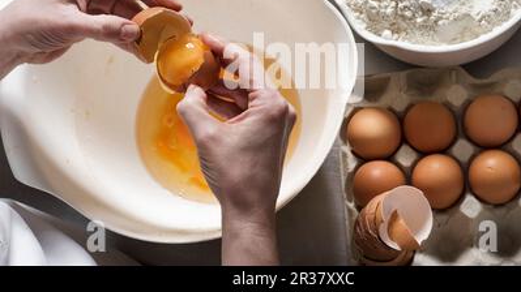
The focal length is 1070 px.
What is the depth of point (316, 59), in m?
0.853
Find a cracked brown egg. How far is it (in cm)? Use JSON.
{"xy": [175, 51], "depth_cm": 78.5}
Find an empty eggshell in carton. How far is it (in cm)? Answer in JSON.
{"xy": [393, 227], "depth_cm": 77.6}
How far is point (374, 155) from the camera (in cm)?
84.2
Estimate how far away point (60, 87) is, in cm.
87.5
